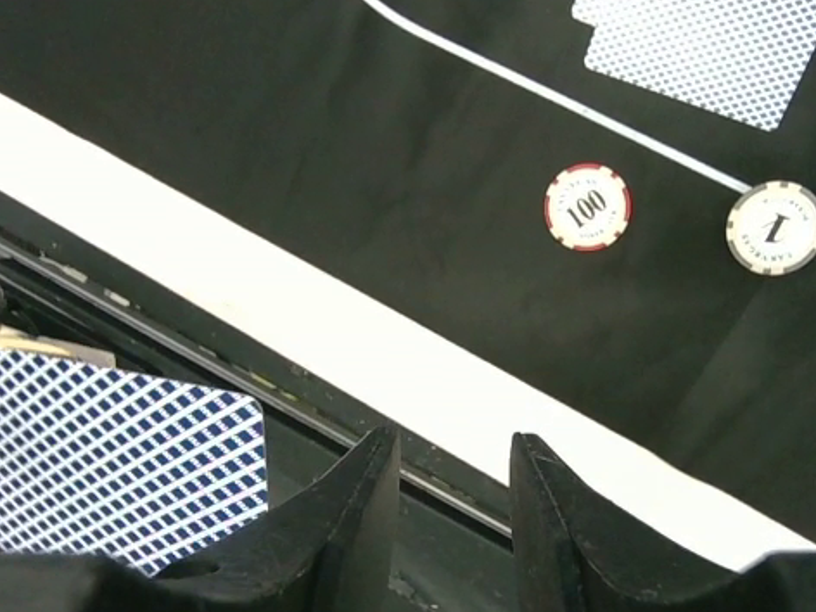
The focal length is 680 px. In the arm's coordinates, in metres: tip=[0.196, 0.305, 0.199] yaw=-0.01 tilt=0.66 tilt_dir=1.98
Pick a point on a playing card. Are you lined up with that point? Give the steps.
Playing card: pixel (76, 457)
Going straight down, the gripper lands at: (578, 293)
Offset right in the image ≈ -0.058 m
Offset up in the image ≈ 0.007 m (measured in the arm's xy plane; from this camera angle, the point appears below the landing spot)
Image right, in the arm's axes = (cos(yaw), sin(yaw)) = (cos(-0.01), sin(-0.01)) = (1.000, -0.010)
Image up, in the arm's axes = (-sin(yaw), cos(yaw)) = (0.010, 1.000)
Move = offset right * image right + offset up * image up = -0.058 * (1.000, -0.010) + 0.007 * (0.010, 1.000) = (-0.058, 0.008) m
Target = tip + move = (0.196, 0.305) + (-0.058, 0.008) = (0.138, 0.313) m
Distance to move = sqrt((-0.058)^2 + 0.008^2) = 0.059 m
Lined up (within 0.02 m)? 0.059 >= 0.02, so no
